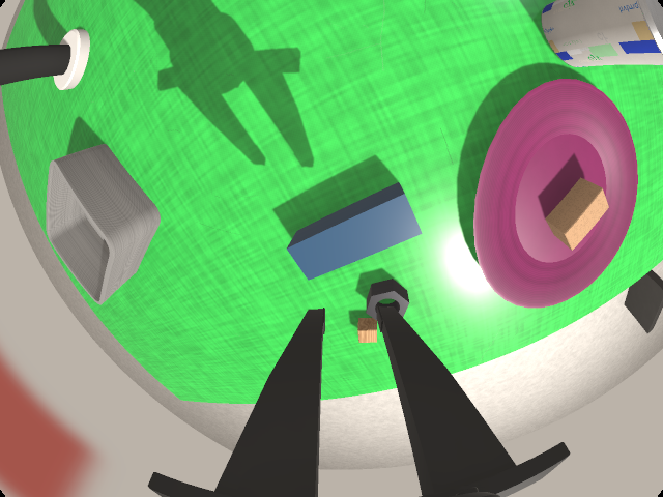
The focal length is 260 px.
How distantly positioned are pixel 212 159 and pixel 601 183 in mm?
403

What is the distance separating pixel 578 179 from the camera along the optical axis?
0.530 feet

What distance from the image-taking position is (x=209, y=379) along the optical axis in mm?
417

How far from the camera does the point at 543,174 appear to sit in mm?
170

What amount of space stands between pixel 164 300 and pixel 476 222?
0.406 meters

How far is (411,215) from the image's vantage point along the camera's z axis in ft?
0.585

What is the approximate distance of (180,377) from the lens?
44.6cm

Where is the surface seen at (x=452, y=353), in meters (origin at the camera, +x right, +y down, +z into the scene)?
(0.160, 0.140, 0.293)

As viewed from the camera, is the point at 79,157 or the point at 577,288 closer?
the point at 79,157

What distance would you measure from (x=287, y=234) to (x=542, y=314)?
33.4 centimetres

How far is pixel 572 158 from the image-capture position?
155mm

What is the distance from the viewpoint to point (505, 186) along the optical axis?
17.7cm

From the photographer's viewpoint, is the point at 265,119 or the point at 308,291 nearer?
the point at 265,119

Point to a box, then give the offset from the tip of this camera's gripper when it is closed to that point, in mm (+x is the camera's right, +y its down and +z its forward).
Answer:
(577, 212), offset (210, -68, 12)

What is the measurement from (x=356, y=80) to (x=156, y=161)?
8.45 inches

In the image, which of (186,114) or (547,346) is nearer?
(186,114)

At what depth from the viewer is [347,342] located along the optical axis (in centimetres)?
30.1

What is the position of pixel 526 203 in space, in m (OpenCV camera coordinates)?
(0.181, -0.042, 0.186)

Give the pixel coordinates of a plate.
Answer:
(538, 182)

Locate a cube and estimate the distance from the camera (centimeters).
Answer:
[367,330], 25.9 centimeters

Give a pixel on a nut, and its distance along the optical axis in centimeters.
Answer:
[384, 292], 23.3 centimeters

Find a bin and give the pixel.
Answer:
(109, 213)

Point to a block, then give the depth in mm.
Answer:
(354,232), 191 mm
